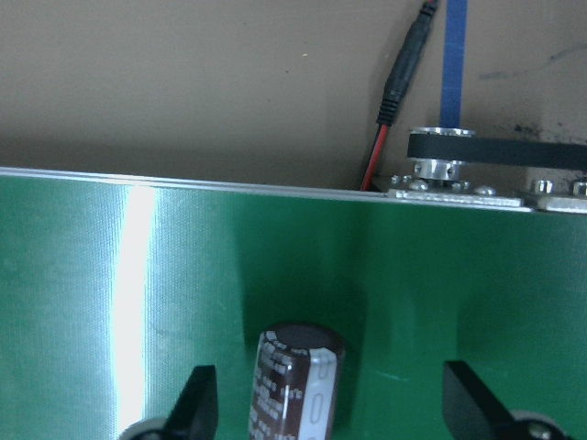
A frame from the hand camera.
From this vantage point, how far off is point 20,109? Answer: around 220 millimeters
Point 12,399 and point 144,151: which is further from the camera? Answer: point 144,151
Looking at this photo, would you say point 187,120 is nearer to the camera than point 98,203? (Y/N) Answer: N
